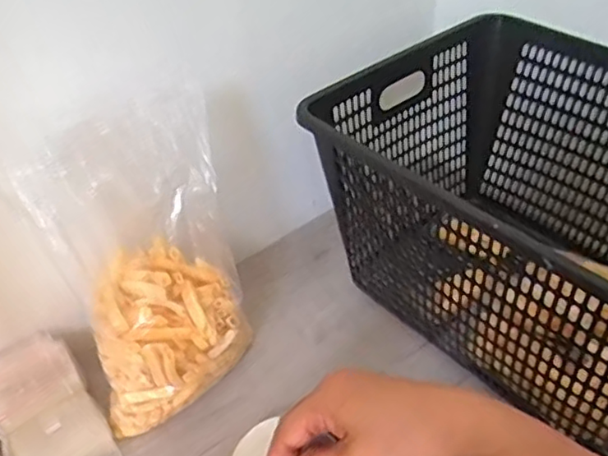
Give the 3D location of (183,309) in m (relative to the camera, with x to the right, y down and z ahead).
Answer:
(-0.148, 0.100, 0.752)

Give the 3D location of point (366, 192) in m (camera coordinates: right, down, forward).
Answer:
(0.076, -0.043, 0.760)

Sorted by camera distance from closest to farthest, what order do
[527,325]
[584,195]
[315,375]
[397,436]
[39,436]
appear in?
[397,436]
[527,325]
[39,436]
[315,375]
[584,195]

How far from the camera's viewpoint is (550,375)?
2.250 feet

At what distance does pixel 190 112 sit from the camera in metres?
0.689

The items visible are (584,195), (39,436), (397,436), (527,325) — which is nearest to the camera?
(397,436)

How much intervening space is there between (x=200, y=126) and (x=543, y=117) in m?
0.575

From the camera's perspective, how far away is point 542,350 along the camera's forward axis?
2.197 ft

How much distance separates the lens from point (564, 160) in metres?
0.986

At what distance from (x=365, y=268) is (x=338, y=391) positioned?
536mm

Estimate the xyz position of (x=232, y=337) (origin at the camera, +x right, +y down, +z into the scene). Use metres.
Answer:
(-0.091, 0.138, 0.776)

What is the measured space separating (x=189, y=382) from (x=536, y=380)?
407 millimetres

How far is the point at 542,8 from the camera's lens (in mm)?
973

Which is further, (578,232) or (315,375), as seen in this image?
(578,232)

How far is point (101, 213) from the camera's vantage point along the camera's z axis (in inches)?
30.75

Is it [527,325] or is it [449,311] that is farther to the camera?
[449,311]

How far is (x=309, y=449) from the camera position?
1.227ft

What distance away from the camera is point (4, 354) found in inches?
31.71

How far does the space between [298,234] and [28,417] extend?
502 millimetres

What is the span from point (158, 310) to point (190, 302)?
0.040 metres

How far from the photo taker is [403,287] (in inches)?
32.51

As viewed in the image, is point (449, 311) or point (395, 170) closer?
point (395, 170)

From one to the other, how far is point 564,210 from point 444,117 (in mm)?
245
